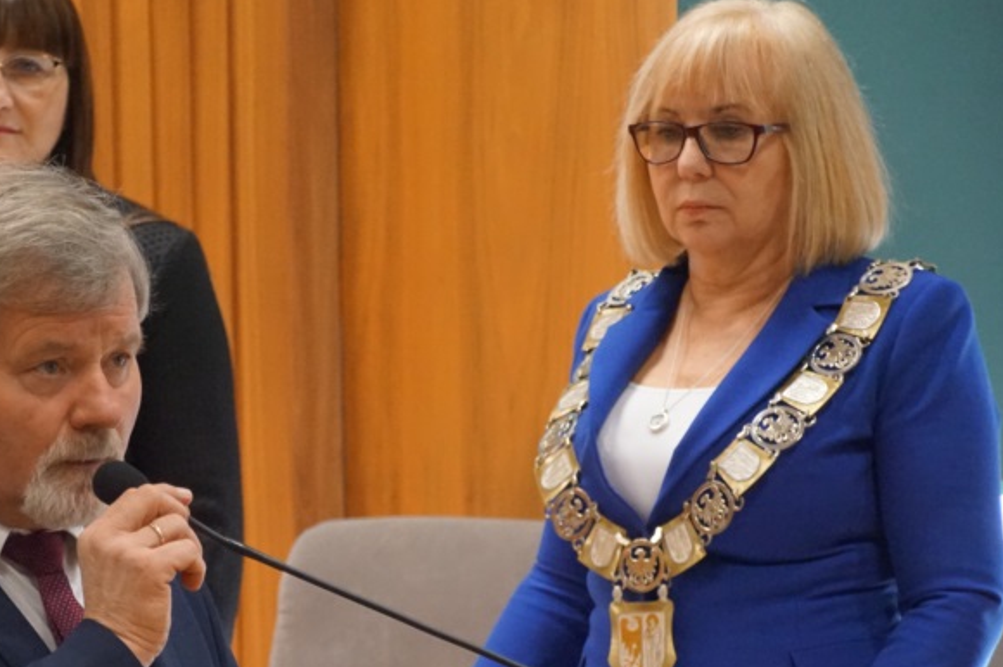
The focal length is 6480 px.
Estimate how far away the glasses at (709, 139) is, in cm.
599.1
